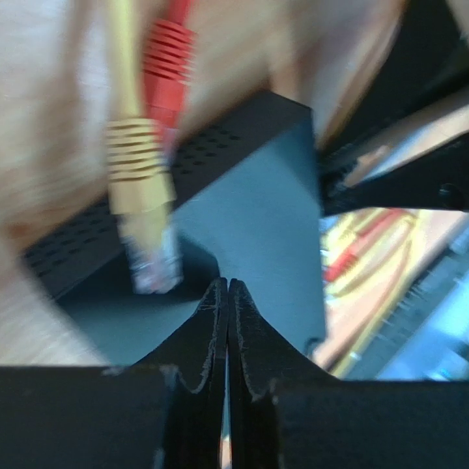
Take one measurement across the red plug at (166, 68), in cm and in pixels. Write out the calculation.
Real size ≈ 1.2 cm
Edge pixels: (143, 65), (188, 72)
Apparent size = √((188 - 143)² + (72 - 65)²) = 46 px
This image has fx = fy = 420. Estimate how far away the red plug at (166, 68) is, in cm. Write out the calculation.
Distance from the camera = focal length · real size / apparent size = 420 · 1.2 / 46 = 11.0 cm
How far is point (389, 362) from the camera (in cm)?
49.1
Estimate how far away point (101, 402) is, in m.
0.03
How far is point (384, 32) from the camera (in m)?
0.18
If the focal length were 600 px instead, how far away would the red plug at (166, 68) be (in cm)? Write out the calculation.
Distance from the camera = focal length · real size / apparent size = 600 · 1.2 / 46 = 15.7 cm
